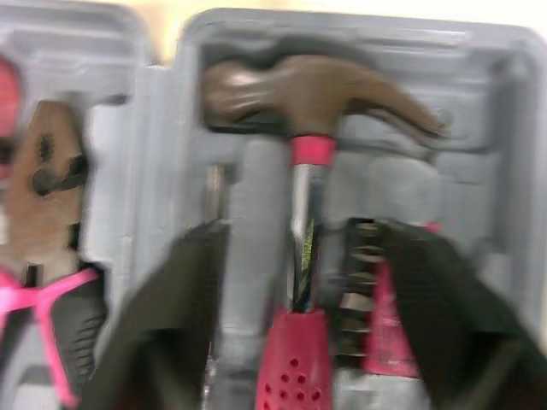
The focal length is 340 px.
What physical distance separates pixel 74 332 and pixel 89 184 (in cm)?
4.8

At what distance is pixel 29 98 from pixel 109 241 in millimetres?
59

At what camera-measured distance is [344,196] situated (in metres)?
0.11

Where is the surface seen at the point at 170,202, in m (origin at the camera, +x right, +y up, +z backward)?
(-0.033, 0.000, -0.107)

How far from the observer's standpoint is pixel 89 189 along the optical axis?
0.365ft

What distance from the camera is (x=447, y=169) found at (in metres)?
0.11

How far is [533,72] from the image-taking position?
10.4 cm

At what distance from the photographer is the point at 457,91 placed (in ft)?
0.37

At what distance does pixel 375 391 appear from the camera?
0.11 metres

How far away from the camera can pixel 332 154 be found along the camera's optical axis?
108 millimetres

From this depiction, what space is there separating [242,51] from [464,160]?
82mm

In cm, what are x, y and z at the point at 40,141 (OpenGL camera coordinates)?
(-7.7, 2.0, -11.0)

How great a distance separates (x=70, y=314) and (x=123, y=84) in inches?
3.10

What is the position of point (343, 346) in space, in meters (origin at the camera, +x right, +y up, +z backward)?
(0.022, -0.046, -0.109)

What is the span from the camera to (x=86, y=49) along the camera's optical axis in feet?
0.37

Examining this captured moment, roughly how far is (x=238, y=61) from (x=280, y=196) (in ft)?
0.15

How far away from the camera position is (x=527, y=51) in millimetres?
103
